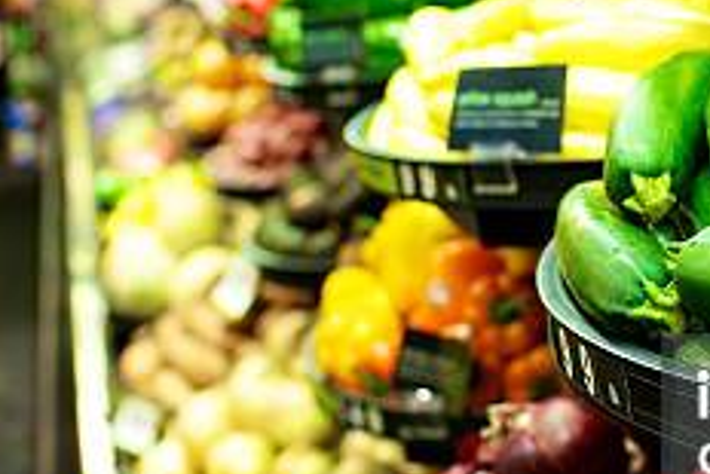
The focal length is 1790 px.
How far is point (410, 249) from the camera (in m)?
2.748
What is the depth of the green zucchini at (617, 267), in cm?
137.0
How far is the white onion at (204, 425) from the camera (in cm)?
324.0
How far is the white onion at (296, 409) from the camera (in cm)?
311.1
